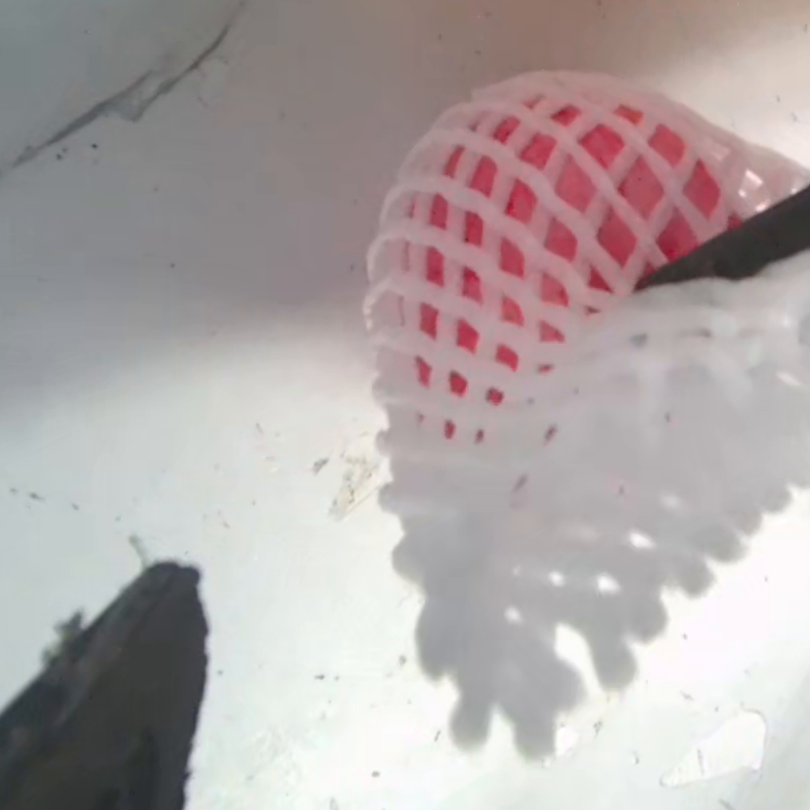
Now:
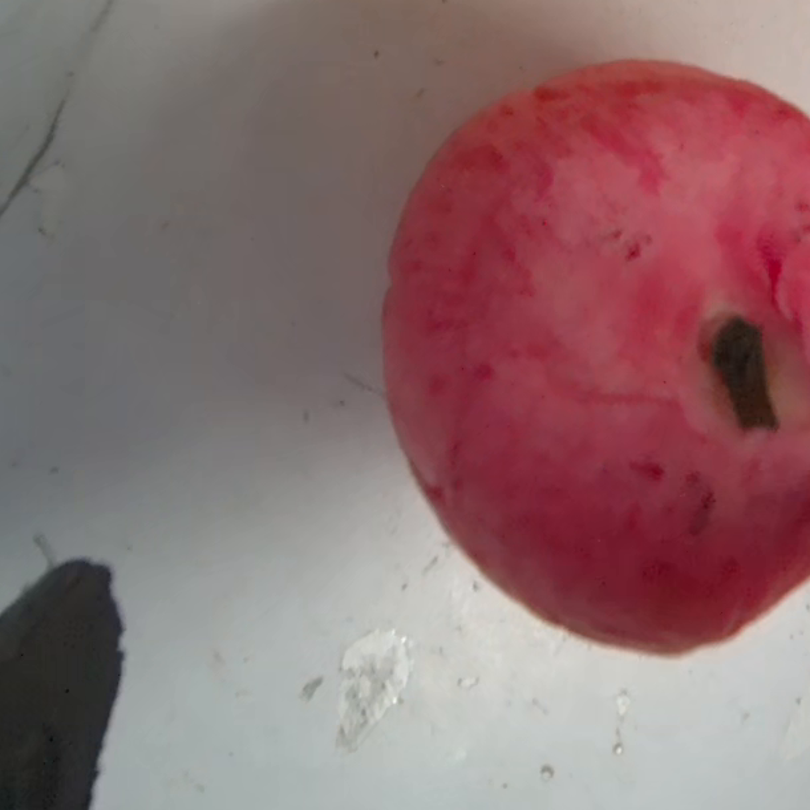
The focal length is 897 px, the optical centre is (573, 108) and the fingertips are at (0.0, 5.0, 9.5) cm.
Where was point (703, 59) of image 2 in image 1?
[649, 86]
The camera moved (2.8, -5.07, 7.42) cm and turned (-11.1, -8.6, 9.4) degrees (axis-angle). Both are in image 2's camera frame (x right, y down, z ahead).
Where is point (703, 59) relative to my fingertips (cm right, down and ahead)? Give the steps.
In image 1: (649, 86)
Lens distortion: small
Without the rotation = (649, 86) rotated by (11.1, 8.6, -9.4) degrees = (771, -118)
Disparity in y = -118 - 59 = -177 px
Pixels from centre = -118 - 108 = -226 px
Depth = (focal length · move down - pixels from centre · move ahead) / disparity = (897 · (-5.07) - (-226) · 7.42) / (-177) = (-4547.79 - (-1676.92)) / (-177) = -2870.87 / (-177) = 16.2 cm
Right of the camera = (x - centre x) · depth / focal length = (703 - 573) · 16.2 / 897 = 2.3 cm
Down from the camera = (y - centre y) · depth / focal length = (59 - 108) · 16.2 / 897 = -0.9 cm
Offset = (right, down, depth) - fingertips = (2.3, -0.9, 16.2) - (0.0, 5.0, 9.5) = (2.3, -5.9, 6.7) cm
If I closed now, would that point be between the fingertips? no
